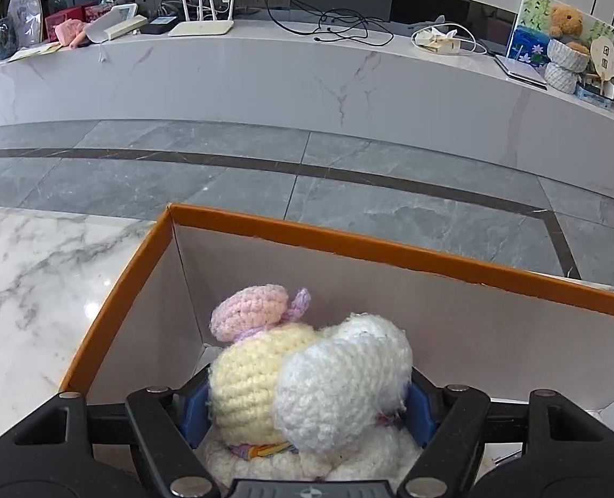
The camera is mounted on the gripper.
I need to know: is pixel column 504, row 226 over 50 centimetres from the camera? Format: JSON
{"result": true}

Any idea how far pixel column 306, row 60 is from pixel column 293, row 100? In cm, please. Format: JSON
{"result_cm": 14.1}

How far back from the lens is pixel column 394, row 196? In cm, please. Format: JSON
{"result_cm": 104.9}

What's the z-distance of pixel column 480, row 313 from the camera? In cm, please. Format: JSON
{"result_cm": 16.9}

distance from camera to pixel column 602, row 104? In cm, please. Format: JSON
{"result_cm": 103.2}

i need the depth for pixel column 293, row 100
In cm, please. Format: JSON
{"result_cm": 118.7}

